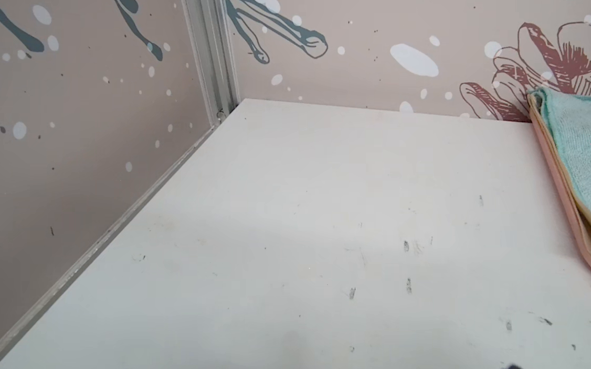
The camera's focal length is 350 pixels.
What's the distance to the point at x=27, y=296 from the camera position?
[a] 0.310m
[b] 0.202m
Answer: a
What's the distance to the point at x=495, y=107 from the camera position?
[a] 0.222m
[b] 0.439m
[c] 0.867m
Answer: b
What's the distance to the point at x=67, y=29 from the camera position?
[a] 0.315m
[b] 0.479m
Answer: a
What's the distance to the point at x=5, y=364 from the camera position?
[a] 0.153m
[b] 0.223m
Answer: b
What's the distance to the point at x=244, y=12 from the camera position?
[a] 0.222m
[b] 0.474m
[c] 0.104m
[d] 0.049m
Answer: b
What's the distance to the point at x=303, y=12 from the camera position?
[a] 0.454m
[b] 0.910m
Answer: a
